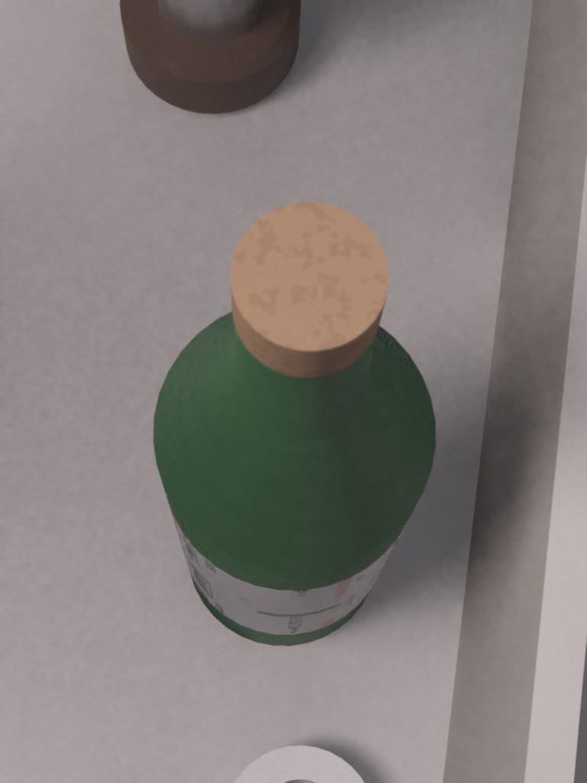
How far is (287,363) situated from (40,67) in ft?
1.258

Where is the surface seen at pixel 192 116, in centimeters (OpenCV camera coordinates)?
(-4.4, -11.9, 60.2)

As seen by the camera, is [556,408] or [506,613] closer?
[556,408]

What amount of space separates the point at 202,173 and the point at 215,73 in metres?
0.045

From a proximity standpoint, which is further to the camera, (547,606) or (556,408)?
(556,408)

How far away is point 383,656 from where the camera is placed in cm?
53.9

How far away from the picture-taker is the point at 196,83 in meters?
0.574

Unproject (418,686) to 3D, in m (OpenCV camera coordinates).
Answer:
(0.048, 0.114, 0.536)

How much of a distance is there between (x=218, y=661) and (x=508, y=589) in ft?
0.476

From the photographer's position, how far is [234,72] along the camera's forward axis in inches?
22.51

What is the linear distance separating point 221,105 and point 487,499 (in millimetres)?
206

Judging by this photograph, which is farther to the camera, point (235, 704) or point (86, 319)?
point (86, 319)

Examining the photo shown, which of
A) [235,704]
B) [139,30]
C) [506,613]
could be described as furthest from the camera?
[139,30]

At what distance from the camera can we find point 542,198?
1.627 ft

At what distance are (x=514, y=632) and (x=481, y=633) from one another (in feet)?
0.230

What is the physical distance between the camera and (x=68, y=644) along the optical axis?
537 mm

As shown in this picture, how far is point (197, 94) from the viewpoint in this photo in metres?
0.582

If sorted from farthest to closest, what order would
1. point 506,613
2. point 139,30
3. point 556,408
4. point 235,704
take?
point 139,30 → point 235,704 → point 506,613 → point 556,408

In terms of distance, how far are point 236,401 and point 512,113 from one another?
0.330 metres

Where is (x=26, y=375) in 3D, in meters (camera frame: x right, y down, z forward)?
(-0.109, -0.007, 0.568)

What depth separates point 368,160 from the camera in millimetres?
598

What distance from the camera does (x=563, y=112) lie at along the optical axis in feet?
1.558

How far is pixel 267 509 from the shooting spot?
1.117 feet
